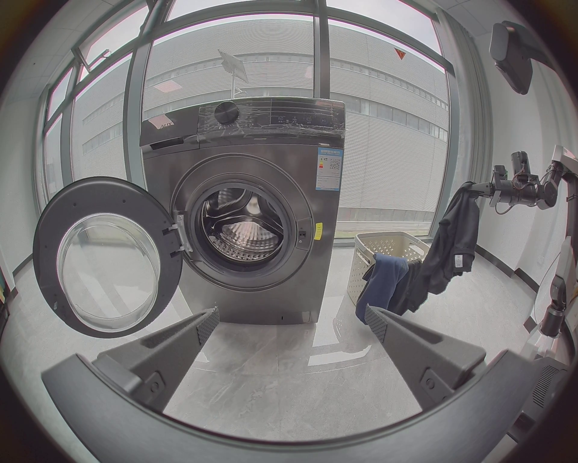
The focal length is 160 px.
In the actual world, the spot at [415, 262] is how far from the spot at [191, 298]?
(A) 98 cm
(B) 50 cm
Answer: (A) 98 cm
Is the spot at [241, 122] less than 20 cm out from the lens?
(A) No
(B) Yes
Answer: (A) No
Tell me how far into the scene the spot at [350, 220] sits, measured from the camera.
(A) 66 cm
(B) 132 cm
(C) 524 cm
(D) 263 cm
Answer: (B) 132 cm
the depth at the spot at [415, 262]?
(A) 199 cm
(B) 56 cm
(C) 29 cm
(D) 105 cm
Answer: (B) 56 cm
